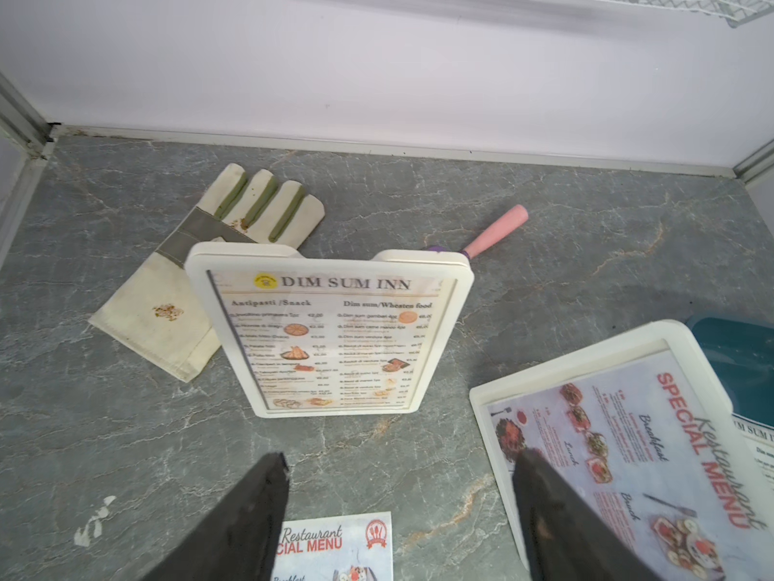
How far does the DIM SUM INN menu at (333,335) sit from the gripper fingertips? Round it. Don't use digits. fifteen centimetres
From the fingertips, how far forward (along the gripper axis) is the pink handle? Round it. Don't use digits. thirty-eight centimetres
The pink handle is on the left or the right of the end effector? right
